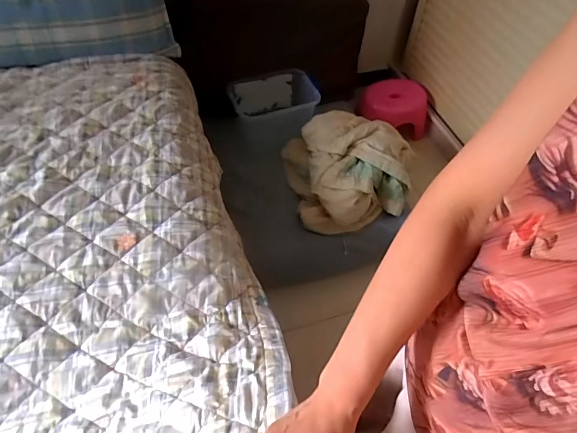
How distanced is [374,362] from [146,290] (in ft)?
1.745

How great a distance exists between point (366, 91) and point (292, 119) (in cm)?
47.9

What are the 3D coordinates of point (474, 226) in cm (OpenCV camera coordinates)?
(16.0, 0.9, 34.8)

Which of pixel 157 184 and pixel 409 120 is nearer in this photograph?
pixel 157 184

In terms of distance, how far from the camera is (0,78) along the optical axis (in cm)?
104.7

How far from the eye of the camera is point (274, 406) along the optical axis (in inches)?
19.71

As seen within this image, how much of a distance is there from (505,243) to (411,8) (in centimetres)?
218.8

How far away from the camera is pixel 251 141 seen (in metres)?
1.357

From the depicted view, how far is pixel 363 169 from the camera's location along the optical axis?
128.4cm

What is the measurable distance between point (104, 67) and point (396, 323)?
1.067 metres

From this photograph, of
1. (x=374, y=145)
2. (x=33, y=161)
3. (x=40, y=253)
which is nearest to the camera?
(x=40, y=253)

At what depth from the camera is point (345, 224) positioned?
1.291 m

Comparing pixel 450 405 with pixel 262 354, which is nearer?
pixel 450 405

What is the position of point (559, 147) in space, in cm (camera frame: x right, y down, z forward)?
(16.6, -4.2, 24.9)

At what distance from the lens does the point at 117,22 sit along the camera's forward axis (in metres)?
1.043

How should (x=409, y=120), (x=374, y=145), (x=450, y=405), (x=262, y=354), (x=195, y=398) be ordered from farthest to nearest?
(x=409, y=120)
(x=374, y=145)
(x=262, y=354)
(x=195, y=398)
(x=450, y=405)

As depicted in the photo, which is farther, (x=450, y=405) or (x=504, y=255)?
(x=450, y=405)

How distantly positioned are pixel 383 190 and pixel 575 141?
1.102m

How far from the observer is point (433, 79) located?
1.457 meters

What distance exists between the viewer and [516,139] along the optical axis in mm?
284

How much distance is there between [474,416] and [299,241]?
950 mm

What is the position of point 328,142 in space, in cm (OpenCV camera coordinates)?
(12.9, -23.9, 131.9)

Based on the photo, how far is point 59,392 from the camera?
661 millimetres
